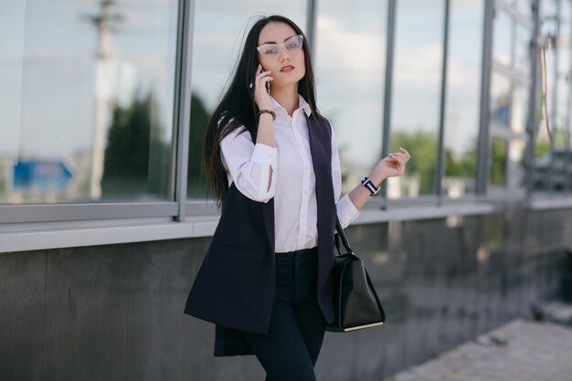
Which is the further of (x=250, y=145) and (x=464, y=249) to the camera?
(x=464, y=249)

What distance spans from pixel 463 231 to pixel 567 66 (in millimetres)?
4903

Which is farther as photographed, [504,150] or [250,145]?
[504,150]

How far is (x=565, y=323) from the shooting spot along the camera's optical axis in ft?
29.0

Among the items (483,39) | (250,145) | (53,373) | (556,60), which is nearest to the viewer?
(250,145)

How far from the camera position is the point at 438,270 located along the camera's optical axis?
6730mm

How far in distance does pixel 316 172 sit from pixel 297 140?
0.13 metres

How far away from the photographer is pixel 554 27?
10.1m

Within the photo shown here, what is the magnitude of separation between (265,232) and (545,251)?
8.07 metres

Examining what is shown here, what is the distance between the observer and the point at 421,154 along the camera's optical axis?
265 inches

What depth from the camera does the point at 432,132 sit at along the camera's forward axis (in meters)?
6.91

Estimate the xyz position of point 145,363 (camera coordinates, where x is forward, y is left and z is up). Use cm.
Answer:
(359, 63, -77)

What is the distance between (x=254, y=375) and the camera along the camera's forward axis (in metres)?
4.36

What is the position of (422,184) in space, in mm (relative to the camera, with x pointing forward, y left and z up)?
(6758, -1147, 54)

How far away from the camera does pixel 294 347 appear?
2643 millimetres

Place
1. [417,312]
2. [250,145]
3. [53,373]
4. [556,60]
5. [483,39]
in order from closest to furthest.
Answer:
[250,145], [53,373], [417,312], [483,39], [556,60]

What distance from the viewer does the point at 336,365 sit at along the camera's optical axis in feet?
17.0

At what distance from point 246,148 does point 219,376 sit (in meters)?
1.83

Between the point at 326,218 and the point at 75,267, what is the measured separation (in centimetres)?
110

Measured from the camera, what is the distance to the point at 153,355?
3643 millimetres

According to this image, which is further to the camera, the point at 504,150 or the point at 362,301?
the point at 504,150

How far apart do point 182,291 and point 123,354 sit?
479mm

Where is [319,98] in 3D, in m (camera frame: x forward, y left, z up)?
(5.31, -0.22, 0.61)
